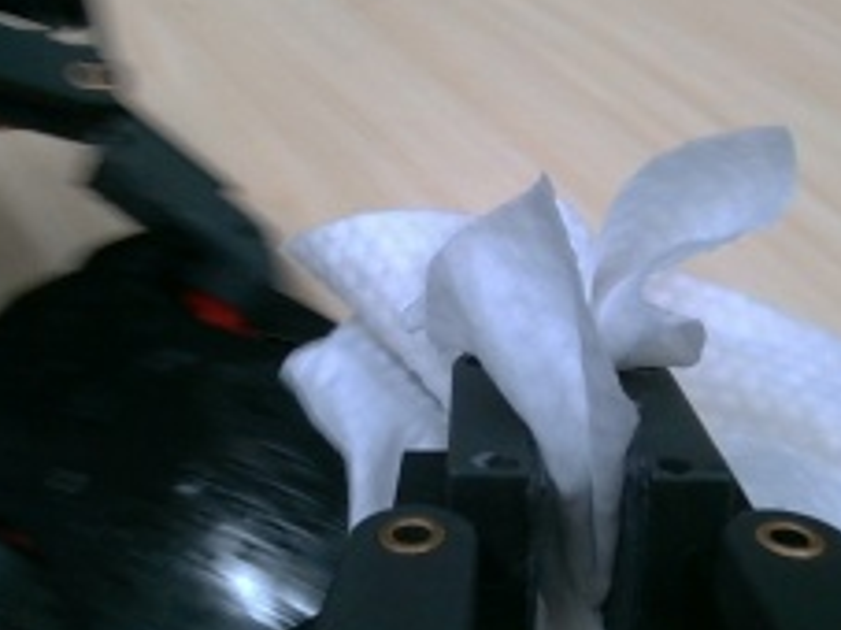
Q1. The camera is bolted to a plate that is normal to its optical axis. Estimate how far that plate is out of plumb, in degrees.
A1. about 51 deg

